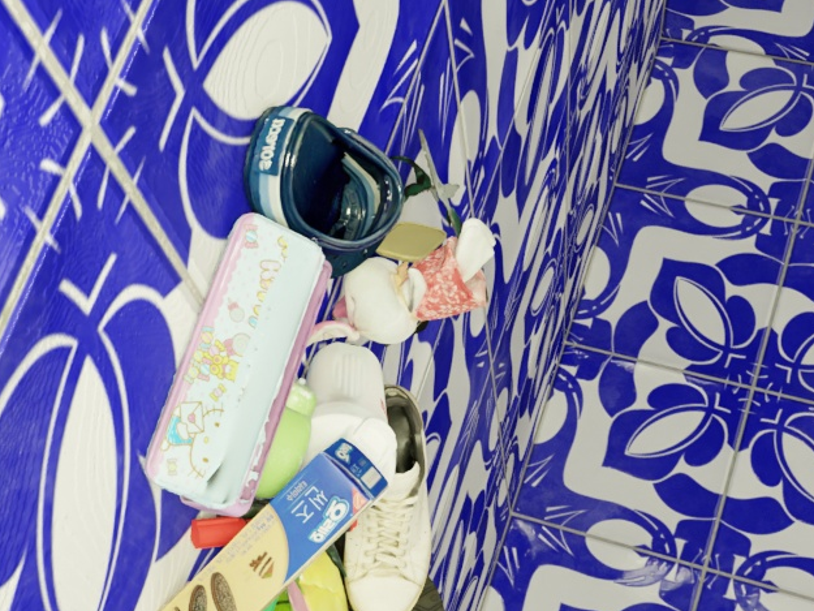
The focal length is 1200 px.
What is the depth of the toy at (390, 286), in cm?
107.1
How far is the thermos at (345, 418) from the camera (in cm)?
104.4
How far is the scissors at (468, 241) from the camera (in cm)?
125.6
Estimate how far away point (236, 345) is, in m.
0.840
